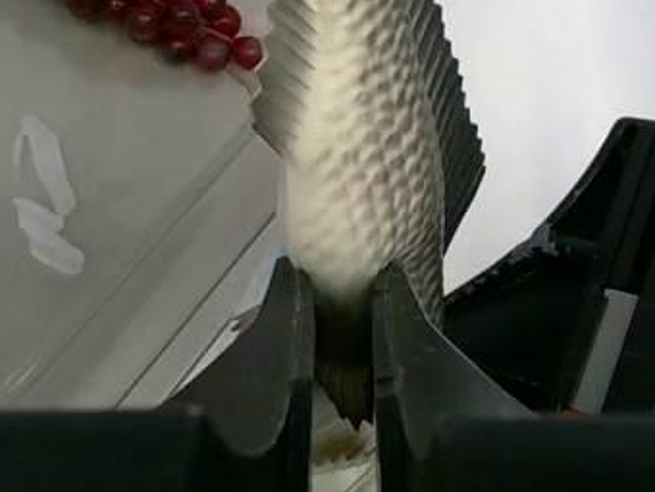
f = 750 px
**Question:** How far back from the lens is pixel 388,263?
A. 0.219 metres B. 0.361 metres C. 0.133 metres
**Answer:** C. 0.133 metres

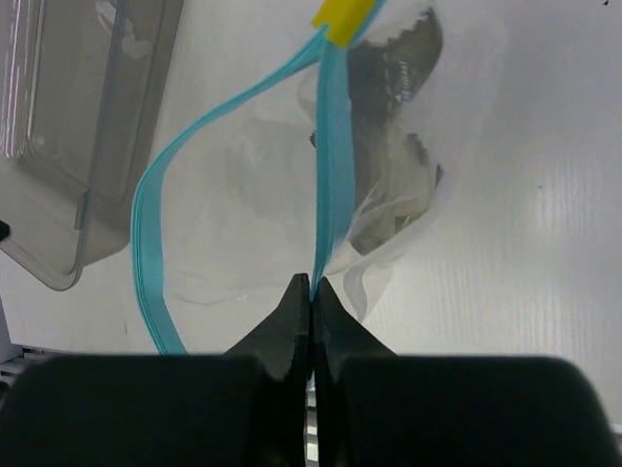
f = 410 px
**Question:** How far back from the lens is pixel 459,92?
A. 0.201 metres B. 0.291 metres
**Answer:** B. 0.291 metres

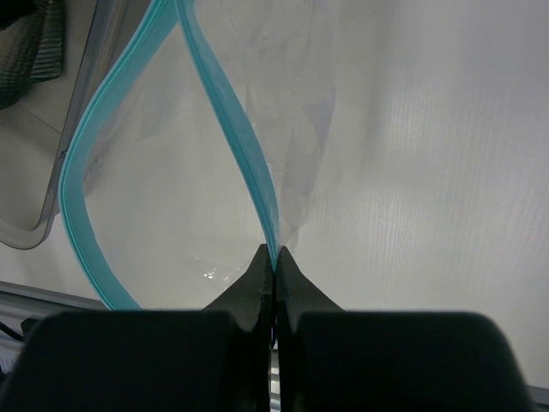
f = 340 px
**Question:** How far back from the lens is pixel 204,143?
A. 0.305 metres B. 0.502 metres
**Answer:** A. 0.305 metres

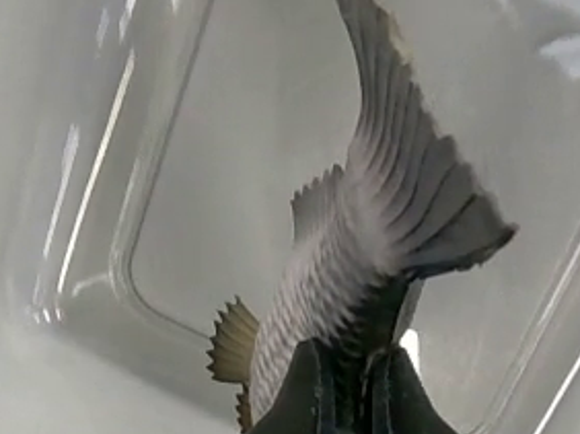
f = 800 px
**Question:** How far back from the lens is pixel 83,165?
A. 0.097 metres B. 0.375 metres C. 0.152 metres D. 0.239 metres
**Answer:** B. 0.375 metres

